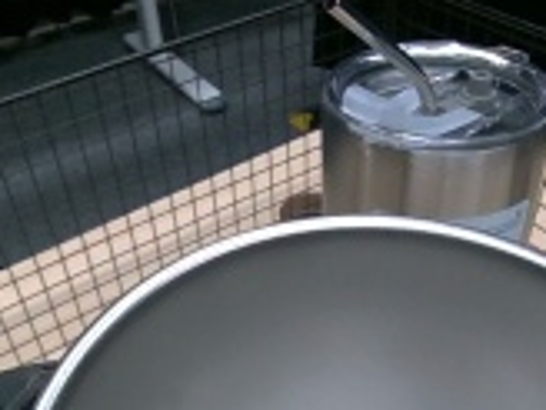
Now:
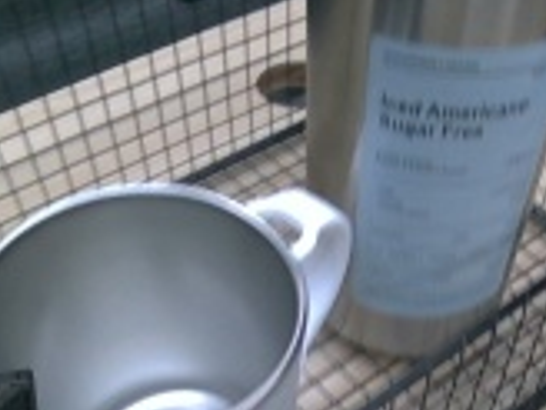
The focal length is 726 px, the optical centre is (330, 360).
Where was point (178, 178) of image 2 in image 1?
hidden
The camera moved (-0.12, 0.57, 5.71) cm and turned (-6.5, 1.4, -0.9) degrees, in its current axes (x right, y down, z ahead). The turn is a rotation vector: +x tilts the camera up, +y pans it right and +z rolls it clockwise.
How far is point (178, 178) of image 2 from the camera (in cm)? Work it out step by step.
Same point in image 1: hidden, so can't triangulate
Depth by eye ≈ 37.0 cm
